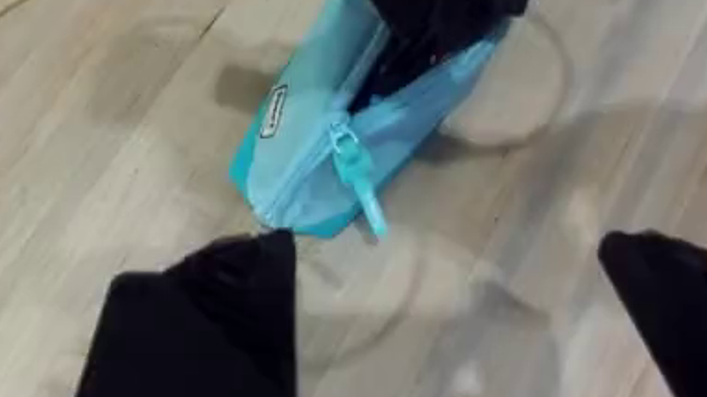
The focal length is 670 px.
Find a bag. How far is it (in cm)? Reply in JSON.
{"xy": [322, 154], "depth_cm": 33.6}
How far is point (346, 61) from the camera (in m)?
0.35
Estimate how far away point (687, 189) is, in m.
0.42
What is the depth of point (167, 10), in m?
0.46
